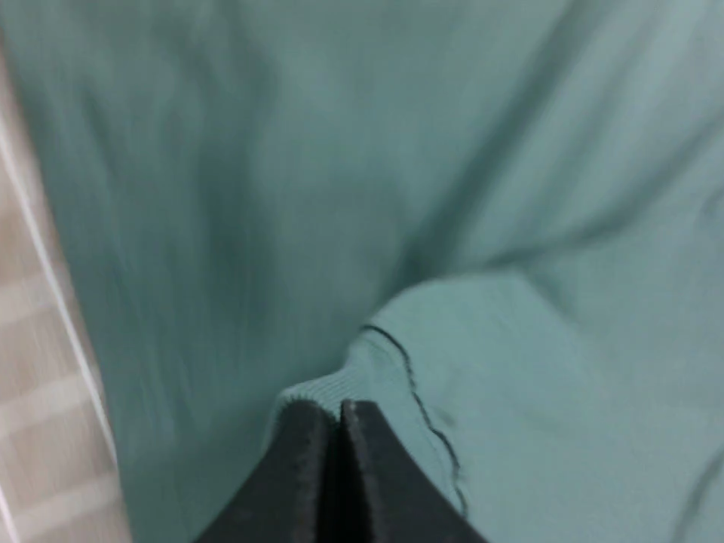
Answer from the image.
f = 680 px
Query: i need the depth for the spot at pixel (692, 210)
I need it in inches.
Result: That's 12.3 in.
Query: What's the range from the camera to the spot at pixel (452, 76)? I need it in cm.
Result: Approximately 28.9 cm.
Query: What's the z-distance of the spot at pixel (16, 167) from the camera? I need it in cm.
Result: Roughly 25.8 cm from the viewpoint.
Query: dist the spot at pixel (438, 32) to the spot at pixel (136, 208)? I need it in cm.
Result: ~14.3 cm
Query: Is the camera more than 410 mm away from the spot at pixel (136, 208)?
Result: Nope
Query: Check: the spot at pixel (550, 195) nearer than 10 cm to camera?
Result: Nope
